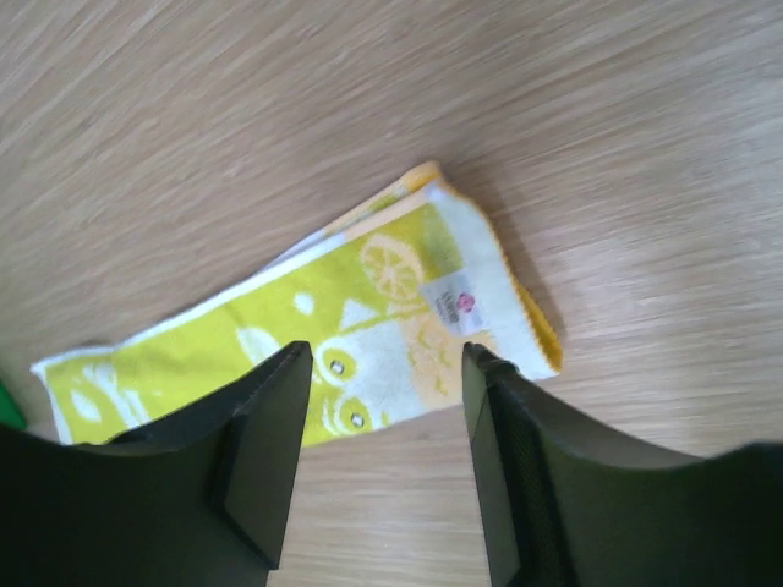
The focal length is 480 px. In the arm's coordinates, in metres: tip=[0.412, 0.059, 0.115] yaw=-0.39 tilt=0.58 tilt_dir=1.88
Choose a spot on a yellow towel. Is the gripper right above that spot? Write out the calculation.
Yellow towel: at (404, 280)
Going straight down, the gripper lands at: (459, 260)
Offset right in the picture ≈ -0.030 m
Offset up in the picture ≈ -0.019 m
Picture right, in the arm's axes = (cos(yaw), sin(yaw)) = (cos(-0.39), sin(-0.39)) = (0.925, -0.380)
Picture up, in the arm's axes = (-sin(yaw), cos(yaw)) = (0.380, 0.925)
Move = offset right × picture right + offset up × picture up = -0.030 × (0.925, -0.380) + (-0.019) × (0.380, 0.925) = (-0.035, -0.006) m
Goal = tip + move = (0.412, 0.059) + (-0.035, -0.006) = (0.377, 0.053) m
Length of the move = √((-0.035)² + (-0.006)²) = 0.036 m
Lined up (within 0.02 m)? 0.036 ≥ 0.02, so no
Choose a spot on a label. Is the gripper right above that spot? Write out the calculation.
Label: at (449, 296)
Going straight down, the gripper lands at: (459, 260)
Offset right in the picture ≈ -0.004 m
Offset up in the picture ≈ -0.020 m
Picture right, in the arm's axes = (cos(yaw), sin(yaw)) = (cos(-0.39), sin(-0.39)) = (0.925, -0.380)
Picture up, in the arm's axes = (-sin(yaw), cos(yaw)) = (0.380, 0.925)
Move = offset right × picture right + offset up × picture up = -0.004 × (0.925, -0.380) + (-0.020) × (0.380, 0.925) = (-0.011, -0.017) m
Goal = tip + move = (0.412, 0.059) + (-0.011, -0.017) = (0.401, 0.042) m
Length of the move = √((-0.011)² + (-0.017)²) = 0.02025 m
Lined up (within 0.02 m)? 0.02025 ≥ 0.02, so no
